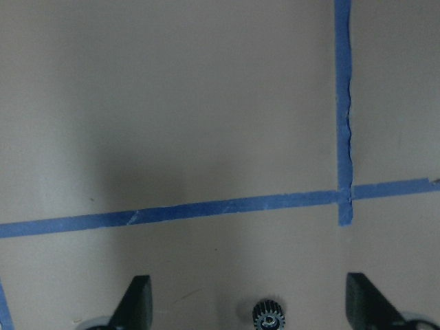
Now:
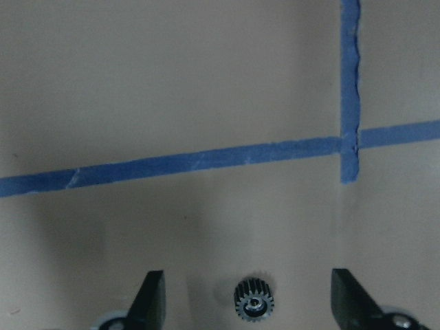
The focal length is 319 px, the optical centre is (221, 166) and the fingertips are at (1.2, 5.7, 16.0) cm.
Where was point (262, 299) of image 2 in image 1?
[276, 317]
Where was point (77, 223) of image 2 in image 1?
[133, 252]
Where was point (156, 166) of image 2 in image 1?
[195, 209]
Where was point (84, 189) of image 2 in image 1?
[140, 225]
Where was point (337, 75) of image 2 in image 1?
[334, 146]
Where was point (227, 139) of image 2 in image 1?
[250, 190]
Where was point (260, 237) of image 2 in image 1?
[275, 267]
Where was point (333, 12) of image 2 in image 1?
[330, 101]
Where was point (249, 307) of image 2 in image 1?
[265, 324]
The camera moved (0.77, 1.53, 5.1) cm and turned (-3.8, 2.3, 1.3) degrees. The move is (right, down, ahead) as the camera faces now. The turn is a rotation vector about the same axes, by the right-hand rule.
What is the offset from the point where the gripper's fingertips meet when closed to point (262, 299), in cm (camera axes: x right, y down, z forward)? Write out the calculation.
Match in image 1: (276, 317)
Lens distortion: small
Without the rotation = (276, 317) rotated by (3.8, -2.3, -1.3) degrees = (265, 290)
Shift in y = 290 − 299 = -9 px, too small to triangulate
Depth by eye ≈ 17.7 cm
Right of the camera = (x − centre x) × depth ÷ focal length = (262 − 221) × 17.7 ÷ 319 = 2.3 cm
Down from the camera = (y − centre y) × depth ÷ focal length = (299 − 166) × 17.7 ÷ 319 = 7.4 cm
Offset = (right, down, depth) − fingertips = (2.3, 7.4, 17.7) − (1.2, 5.7, 16.0) = (1.1, 1.7, 1.7) cm
Is that point where the fingertips would close? no
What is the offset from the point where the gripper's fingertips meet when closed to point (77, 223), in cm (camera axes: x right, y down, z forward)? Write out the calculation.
Match in image 1: (133, 252)
Lens distortion: small
Without the rotation = (133, 252) rotated by (3.8, -2.3, -1.3) degrees = (122, 233)
Shift in x = 122 − 77 = 45 px
Pixels from centre = 122 − 221 = -99 px
Depth = (focal length × move right − pixels from centre × move ahead) ÷ shift = (319 × 0.77 − (-99) × 5.1) ÷ 45 = (245.63 − (-504.9)) ÷ 45 = 750.53 ÷ 45 = 16.7 cm
Right of the camera = (x − centre x) × depth ÷ focal length = (77 − 221) × 16.7 ÷ 319 = -7.5 cm
Down from the camera = (y − centre y) × depth ÷ focal length = (223 − 166) × 16.7 ÷ 319 = 3.0 cm
Offset = (right, down, depth) − fingertips = (-7.5, 3.0, 16.7) − (1.2, 5.7, 16.0) = (-8.7, -2.7, 0.7) cm
Is that point where the fingertips would close? no
